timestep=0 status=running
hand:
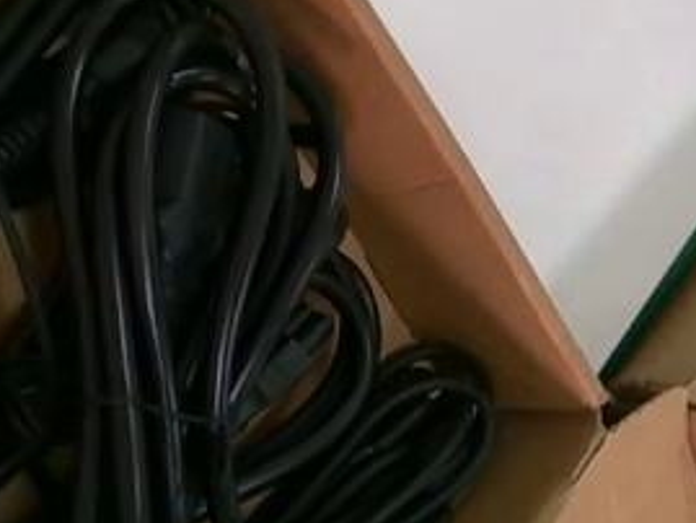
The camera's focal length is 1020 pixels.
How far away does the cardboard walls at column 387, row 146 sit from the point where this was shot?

26.5 centimeters

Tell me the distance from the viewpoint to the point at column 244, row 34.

22.7 centimeters

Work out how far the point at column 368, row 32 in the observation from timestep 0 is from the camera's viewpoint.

24.5 centimeters

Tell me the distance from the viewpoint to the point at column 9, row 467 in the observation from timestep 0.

21.0 centimeters

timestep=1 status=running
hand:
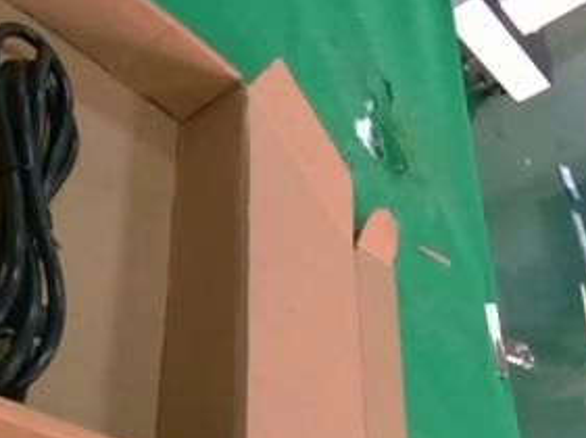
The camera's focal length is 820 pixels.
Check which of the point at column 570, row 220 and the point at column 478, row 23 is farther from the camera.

the point at column 570, row 220

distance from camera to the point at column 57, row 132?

39.0 centimeters

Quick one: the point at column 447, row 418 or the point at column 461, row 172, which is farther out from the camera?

the point at column 461, row 172

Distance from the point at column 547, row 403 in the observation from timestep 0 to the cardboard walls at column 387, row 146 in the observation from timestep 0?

8.7 centimeters

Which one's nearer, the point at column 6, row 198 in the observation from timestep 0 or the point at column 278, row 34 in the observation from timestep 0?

the point at column 6, row 198 in the observation from timestep 0

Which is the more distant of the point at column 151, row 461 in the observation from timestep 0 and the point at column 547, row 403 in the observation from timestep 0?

the point at column 547, row 403 in the observation from timestep 0

